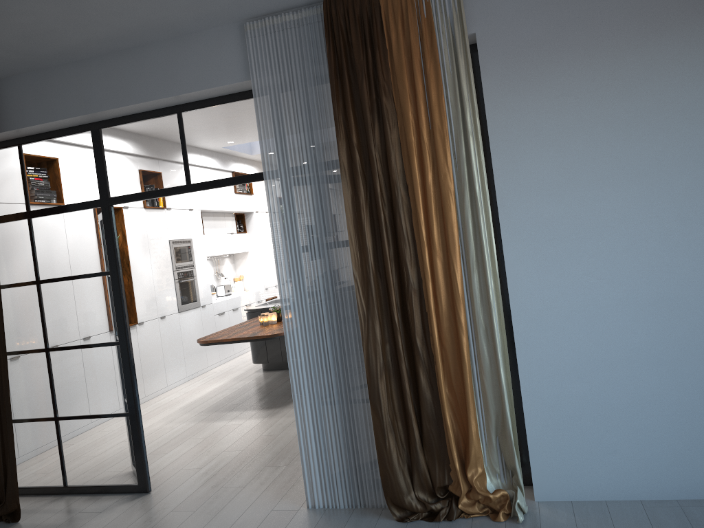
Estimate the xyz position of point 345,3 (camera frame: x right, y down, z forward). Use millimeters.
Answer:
(-38, -1423, 3551)

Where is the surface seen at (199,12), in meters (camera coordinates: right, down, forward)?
(-0.90, -1.40, 3.62)

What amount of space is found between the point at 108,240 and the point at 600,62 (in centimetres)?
342

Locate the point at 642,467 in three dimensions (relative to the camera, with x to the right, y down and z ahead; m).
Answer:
(1.59, 1.21, 3.34)

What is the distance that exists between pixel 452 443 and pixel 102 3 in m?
3.09

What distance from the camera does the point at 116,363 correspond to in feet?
14.5

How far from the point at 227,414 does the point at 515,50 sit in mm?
4609

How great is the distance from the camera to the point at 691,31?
319cm

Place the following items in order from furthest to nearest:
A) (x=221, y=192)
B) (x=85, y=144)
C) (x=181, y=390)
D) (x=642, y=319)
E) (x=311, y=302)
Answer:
(x=221, y=192) > (x=181, y=390) > (x=85, y=144) > (x=311, y=302) > (x=642, y=319)

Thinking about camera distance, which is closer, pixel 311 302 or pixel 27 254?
pixel 311 302

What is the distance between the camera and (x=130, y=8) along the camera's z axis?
3434 millimetres

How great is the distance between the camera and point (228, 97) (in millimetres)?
4104

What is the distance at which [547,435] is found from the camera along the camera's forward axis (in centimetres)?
346

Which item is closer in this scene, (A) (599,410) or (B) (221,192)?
(A) (599,410)

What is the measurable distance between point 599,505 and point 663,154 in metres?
1.94

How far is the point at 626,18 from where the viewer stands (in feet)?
10.7

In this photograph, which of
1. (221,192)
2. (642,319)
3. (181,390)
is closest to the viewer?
(642,319)

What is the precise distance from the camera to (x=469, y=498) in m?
3.43

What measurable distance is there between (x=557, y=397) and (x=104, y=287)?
10.4ft

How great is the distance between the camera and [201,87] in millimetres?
3924

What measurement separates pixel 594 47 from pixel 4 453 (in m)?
4.62

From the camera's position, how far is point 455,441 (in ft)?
11.4

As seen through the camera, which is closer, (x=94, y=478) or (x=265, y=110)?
(x=265, y=110)
